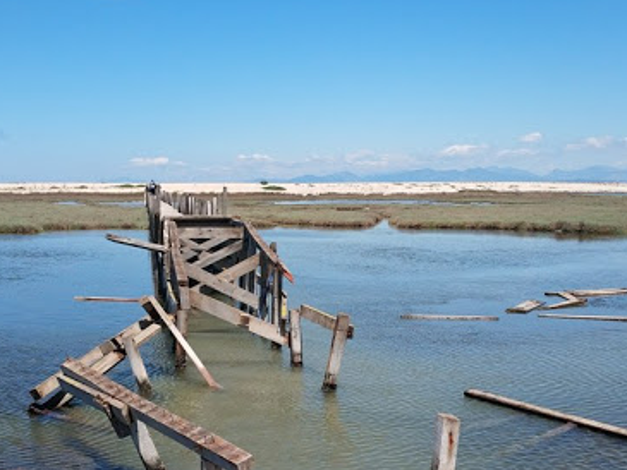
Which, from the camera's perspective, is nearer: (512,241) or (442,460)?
(442,460)

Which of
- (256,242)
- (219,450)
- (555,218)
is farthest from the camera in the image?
(555,218)

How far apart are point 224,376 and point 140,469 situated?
532cm

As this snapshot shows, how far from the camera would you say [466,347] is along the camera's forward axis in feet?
58.8

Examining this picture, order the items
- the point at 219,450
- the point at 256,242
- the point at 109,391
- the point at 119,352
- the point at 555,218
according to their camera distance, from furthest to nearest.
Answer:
the point at 555,218, the point at 256,242, the point at 119,352, the point at 109,391, the point at 219,450

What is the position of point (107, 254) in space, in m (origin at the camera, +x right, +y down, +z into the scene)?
(-10.42, 0.98, 37.26)

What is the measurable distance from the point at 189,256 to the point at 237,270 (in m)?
2.42

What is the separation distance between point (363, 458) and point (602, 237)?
41.9 meters

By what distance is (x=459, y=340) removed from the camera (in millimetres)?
18700

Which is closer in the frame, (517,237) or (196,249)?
(196,249)

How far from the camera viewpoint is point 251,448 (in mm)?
10486

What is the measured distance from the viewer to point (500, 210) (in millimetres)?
68460

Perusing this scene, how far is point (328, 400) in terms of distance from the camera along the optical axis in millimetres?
13209

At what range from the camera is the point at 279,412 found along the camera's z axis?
1245 cm

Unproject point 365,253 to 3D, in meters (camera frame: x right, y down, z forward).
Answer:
(2.59, 0.97, 39.47)

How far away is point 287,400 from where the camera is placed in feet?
43.3

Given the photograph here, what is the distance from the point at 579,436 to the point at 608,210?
5987 centimetres

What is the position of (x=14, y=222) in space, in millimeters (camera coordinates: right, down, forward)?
(-20774, -953, 50702)

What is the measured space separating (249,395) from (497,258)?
25.9m

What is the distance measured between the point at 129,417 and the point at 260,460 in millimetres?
2133

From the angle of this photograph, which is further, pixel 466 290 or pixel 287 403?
pixel 466 290

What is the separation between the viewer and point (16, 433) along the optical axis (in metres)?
10.9

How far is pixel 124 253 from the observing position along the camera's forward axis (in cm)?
3866
